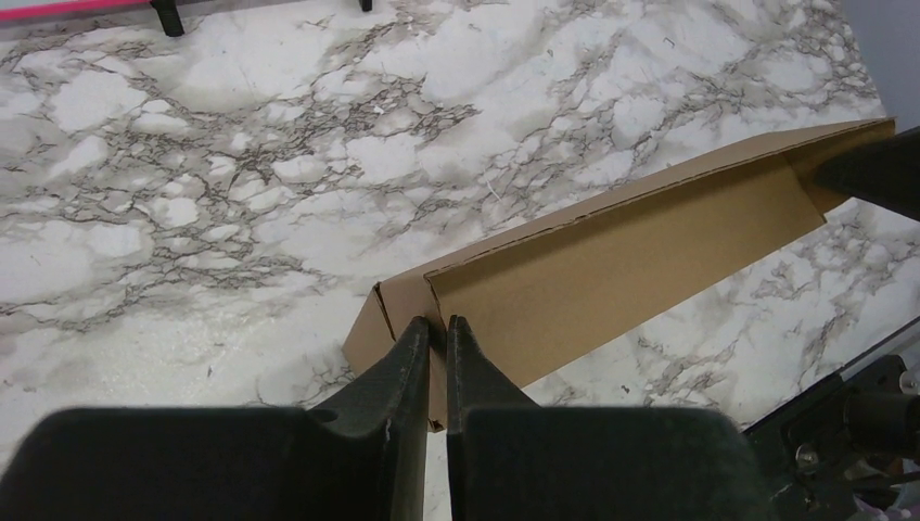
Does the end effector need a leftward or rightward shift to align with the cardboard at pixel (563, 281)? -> right
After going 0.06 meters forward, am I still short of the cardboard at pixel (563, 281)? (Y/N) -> N
